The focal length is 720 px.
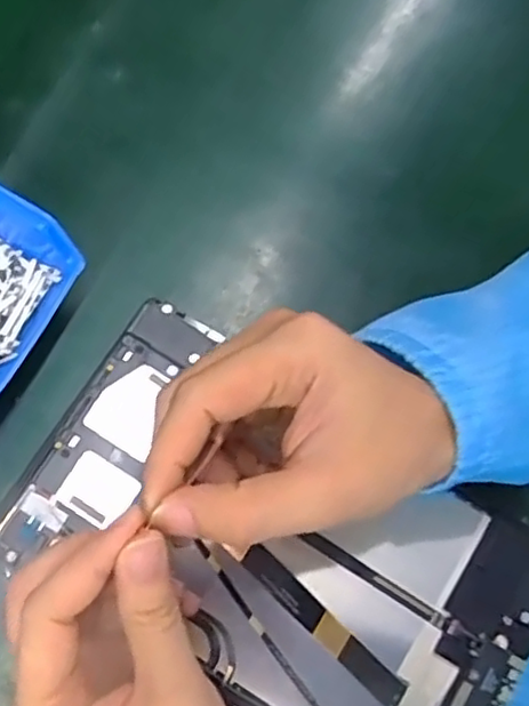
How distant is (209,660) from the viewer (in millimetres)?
325

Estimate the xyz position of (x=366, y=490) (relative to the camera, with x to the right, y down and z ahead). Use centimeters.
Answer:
(3.4, 5.0, 26.6)

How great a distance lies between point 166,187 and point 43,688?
0.288 meters

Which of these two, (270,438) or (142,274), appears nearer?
(270,438)

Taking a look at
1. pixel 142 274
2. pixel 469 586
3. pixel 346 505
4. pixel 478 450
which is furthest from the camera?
pixel 142 274

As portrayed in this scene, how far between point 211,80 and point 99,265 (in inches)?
5.53

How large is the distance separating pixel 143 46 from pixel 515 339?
28.2 cm

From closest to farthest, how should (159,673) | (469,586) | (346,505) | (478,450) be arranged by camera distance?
(159,673), (346,505), (478,450), (469,586)

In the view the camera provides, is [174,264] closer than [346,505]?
No

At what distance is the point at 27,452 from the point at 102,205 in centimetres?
14.4

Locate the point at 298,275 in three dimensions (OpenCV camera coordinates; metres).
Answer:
(0.015, -0.041, 0.419)

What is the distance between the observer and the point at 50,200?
0.398m

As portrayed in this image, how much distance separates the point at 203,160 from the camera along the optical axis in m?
0.438

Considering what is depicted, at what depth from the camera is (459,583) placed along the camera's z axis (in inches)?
13.97

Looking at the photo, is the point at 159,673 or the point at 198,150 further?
the point at 198,150

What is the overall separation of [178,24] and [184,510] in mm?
332

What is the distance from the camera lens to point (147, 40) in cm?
45.5

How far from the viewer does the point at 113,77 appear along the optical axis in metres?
0.440

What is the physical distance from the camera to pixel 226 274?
0.413 metres

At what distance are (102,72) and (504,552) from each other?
1.124 ft

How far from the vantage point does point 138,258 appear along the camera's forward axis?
1.318ft

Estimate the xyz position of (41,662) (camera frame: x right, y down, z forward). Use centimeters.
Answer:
(-7.7, 10.7, 23.1)

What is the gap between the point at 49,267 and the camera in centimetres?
36.4
